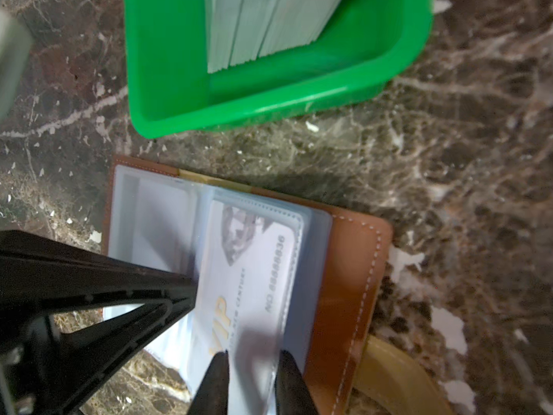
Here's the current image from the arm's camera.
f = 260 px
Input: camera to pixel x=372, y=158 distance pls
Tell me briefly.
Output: Roughly 0.101 m from the viewpoint.
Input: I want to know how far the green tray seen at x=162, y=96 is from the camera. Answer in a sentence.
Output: That's 0.102 m.
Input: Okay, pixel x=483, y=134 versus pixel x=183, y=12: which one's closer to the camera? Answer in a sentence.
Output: I'd say pixel x=483, y=134.
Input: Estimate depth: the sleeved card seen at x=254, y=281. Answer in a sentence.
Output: The camera is 0.095 m from the sleeved card seen at x=254, y=281.
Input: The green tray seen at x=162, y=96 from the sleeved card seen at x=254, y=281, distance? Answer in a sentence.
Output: That's roughly 0.077 m.
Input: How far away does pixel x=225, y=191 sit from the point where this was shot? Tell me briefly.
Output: Roughly 0.114 m.
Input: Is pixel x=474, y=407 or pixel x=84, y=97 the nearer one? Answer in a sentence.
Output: Pretty sure it's pixel x=474, y=407.
